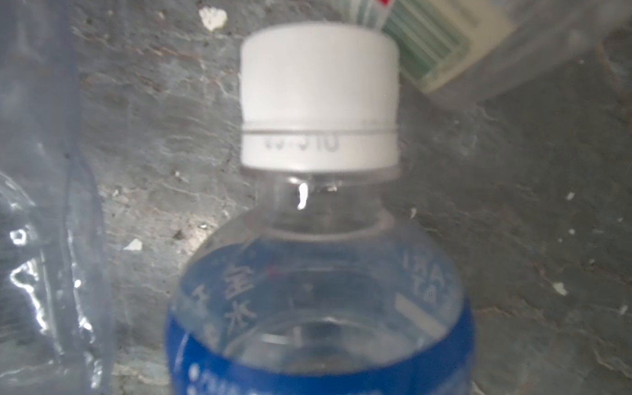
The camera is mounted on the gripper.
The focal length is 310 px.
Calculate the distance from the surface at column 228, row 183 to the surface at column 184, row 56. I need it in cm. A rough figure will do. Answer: 4
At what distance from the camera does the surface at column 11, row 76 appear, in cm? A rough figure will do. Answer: 10
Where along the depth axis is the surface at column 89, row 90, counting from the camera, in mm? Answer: 97
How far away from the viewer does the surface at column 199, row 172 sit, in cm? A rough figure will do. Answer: 10
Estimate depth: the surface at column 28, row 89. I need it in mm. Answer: 97
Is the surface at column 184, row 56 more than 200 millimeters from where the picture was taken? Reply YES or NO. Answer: NO.
